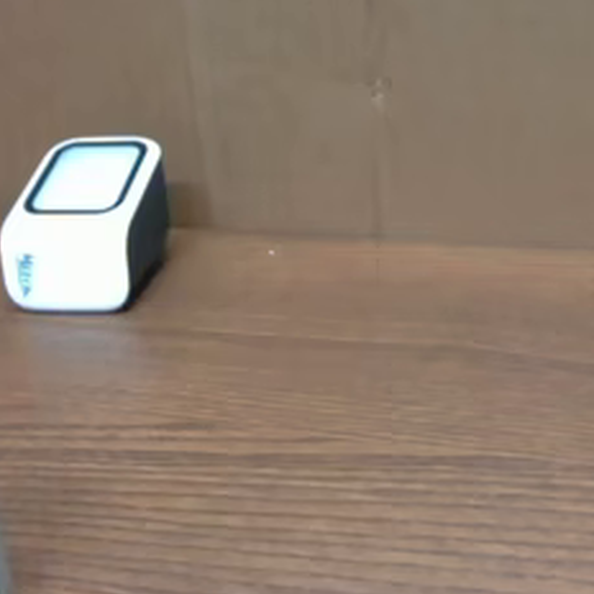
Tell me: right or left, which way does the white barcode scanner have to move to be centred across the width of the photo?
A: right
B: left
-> A
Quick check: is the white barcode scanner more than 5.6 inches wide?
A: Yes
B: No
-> B
